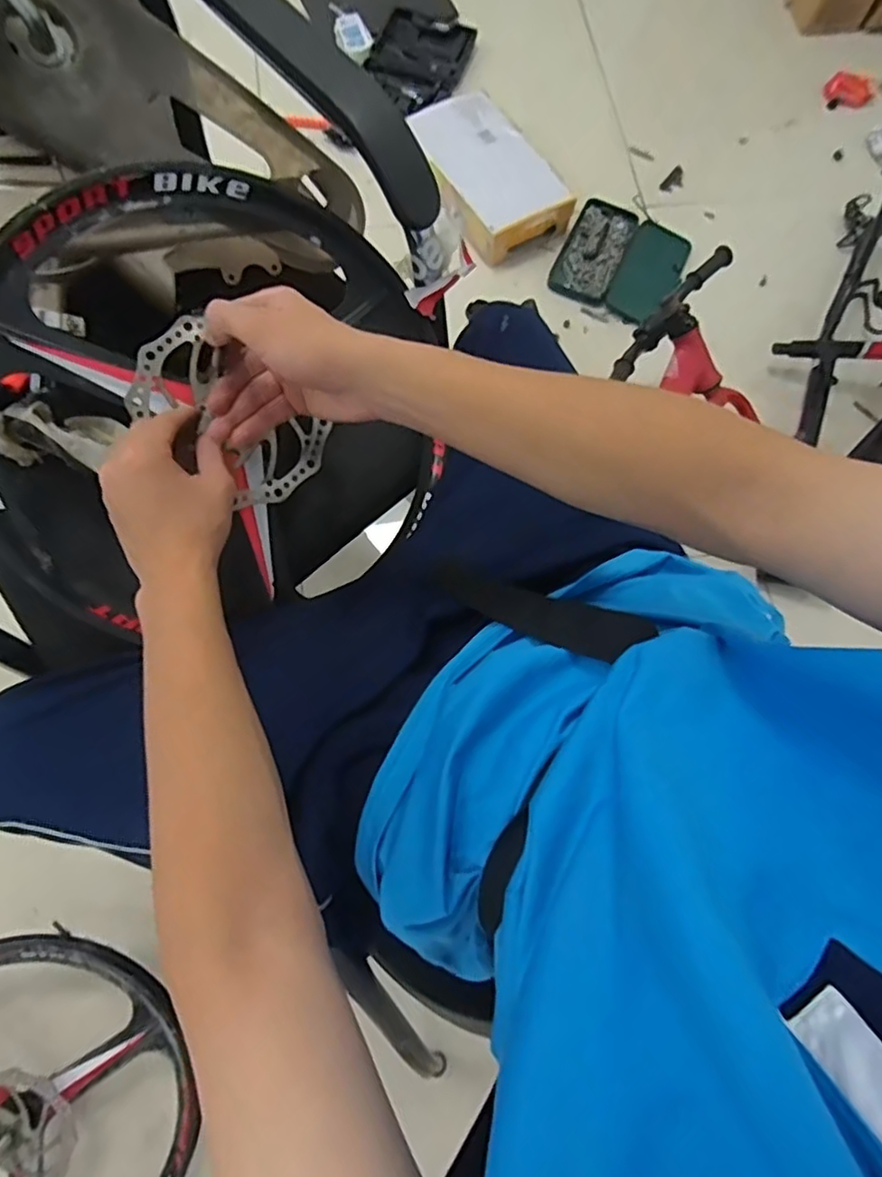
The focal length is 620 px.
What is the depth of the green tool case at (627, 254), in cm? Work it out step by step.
Endpoints: (568, 235), (679, 285)
Actual size ≈ 25.4 cm
Apparent size = √((679 - 568)² + (285 - 235)²) = 122 px
Depth = focal length × actual size / apparent size = 620 × 25.4 / 122 = 129.1 cm
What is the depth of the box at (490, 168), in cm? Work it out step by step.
Endpoints: (448, 98), (531, 241)
Actual size ≈ 34.3 cm
Apparent size = √((531 - 448)² + (241 - 98)²) = 165 px
Depth = focal length × actual size / apparent size = 620 × 34.3 / 165 = 128.9 cm
